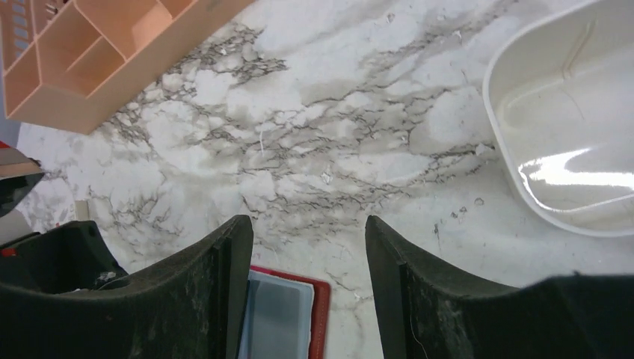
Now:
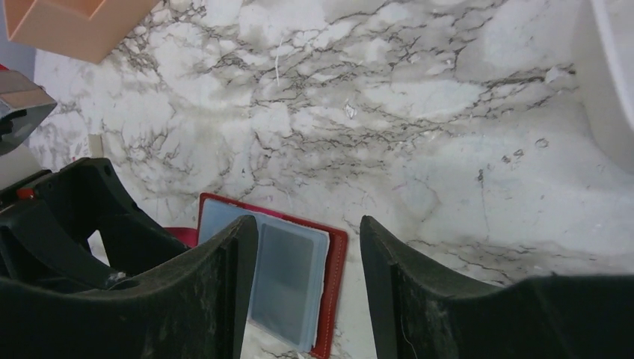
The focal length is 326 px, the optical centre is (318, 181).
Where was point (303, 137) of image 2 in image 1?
[287, 201]
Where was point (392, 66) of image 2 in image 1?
[359, 141]
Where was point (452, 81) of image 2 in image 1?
[407, 154]
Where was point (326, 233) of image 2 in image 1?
[310, 285]
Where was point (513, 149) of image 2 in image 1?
[458, 206]
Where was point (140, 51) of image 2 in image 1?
[132, 124]
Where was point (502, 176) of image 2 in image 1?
[452, 228]
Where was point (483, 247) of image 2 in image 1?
hidden
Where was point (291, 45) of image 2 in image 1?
[274, 123]
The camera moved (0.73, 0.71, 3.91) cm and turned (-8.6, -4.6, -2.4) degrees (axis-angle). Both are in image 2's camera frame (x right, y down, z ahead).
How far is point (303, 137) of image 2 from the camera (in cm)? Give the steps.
Match in image 1: (287, 201)
Lens distortion: small
Corrected for the turn = (287, 201) rotated by (8.6, 4.6, 2.4) degrees = (313, 151)
Parallax in y = 151 - 137 = 14 px
Pixels from centre = 151 - 181 = -30 px
Depth = (focal length × move down - pixels from centre × move ahead) / parallax = (326 × 0.71 - (-30) × 3.91) / 14 = (231.46 - (-117.3)) / 14 = 348.76 / 14 = 24.9 cm
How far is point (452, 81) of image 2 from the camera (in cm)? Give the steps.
Match in image 1: (407, 154)
Lens distortion: small
Corrected for the turn = (407, 154) rotated by (8.6, 4.6, 2.4) degrees = (441, 107)
Parallax in y = 107 - 81 = 26 px
Pixels from centre = 107 - 181 = -74 px
Depth = (focal length × move down - pixels from centre × move ahead) / parallax = (326 × 0.71 - (-74) × 3.91) / 26 = (231.46 - (-289.34)) / 26 = 520.8 / 26 = 20.0 cm
